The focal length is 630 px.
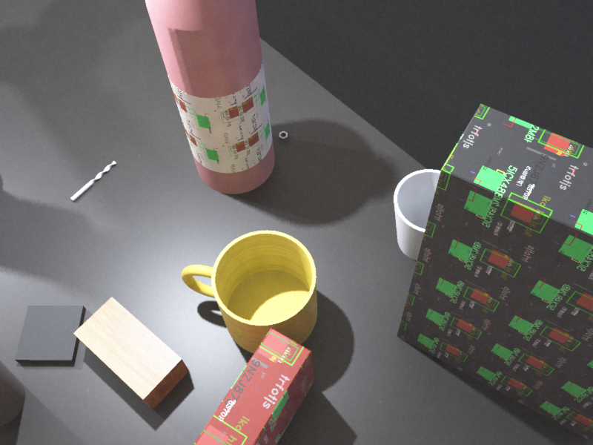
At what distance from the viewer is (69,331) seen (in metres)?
0.605

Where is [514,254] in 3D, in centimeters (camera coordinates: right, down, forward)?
(13.4, 1.9, 38.7)

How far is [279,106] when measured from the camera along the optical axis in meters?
0.748

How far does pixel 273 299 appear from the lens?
618 millimetres

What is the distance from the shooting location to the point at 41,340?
0.602 metres

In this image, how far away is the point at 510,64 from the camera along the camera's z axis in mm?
1919

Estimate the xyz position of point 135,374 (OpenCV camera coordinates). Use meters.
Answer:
(-0.142, 0.134, 0.553)

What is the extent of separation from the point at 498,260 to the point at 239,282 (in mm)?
295

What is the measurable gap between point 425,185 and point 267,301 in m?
0.192

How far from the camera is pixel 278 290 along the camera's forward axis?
0.622 metres

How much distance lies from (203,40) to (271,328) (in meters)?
0.241

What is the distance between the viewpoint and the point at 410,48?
77.56 inches

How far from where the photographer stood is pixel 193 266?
0.568 m

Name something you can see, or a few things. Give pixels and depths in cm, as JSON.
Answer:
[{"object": "tile", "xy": [50, 334], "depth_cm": 60.5}, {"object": "mug", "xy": [262, 288], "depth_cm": 62.4}, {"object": "block", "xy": [132, 352], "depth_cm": 56.4}]

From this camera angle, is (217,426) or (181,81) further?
(181,81)

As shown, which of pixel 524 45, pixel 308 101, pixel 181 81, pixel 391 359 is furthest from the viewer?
pixel 524 45

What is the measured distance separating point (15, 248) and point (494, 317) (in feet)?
1.603

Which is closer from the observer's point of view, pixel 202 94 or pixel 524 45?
pixel 202 94
